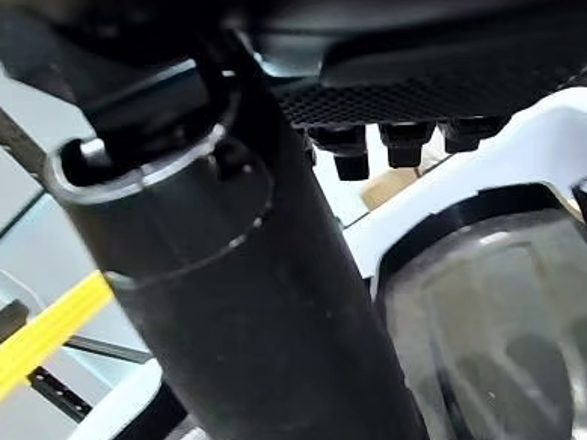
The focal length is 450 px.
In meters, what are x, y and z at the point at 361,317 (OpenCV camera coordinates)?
(0.011, 0.015, 0.070)

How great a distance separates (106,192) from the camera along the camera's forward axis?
5.7 cm

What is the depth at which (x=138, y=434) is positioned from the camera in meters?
0.297

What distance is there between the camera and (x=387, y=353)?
0.074 metres

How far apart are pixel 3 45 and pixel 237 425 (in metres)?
0.055

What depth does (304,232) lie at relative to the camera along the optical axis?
62mm

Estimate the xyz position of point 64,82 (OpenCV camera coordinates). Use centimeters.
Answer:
(-2.5, -1.5, 5.9)

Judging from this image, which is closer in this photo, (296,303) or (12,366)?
(296,303)

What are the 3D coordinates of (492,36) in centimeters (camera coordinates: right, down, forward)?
(2.3, -2.1, 5.4)

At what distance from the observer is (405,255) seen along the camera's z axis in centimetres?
34.2

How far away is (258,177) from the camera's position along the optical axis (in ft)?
0.193

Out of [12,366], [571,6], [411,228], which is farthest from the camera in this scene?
[12,366]

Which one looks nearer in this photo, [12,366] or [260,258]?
[260,258]

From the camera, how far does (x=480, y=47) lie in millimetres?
56

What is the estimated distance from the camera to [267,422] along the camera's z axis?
6.6cm

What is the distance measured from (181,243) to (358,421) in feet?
0.127

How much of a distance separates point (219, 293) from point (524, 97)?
2.01 inches

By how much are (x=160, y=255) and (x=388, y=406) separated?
0.043m

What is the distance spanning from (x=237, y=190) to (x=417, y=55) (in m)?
0.028

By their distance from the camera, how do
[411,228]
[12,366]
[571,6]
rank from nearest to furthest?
[571,6], [411,228], [12,366]

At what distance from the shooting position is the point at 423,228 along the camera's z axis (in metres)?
0.342

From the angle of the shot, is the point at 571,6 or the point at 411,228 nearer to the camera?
the point at 571,6

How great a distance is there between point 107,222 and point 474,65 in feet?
0.160
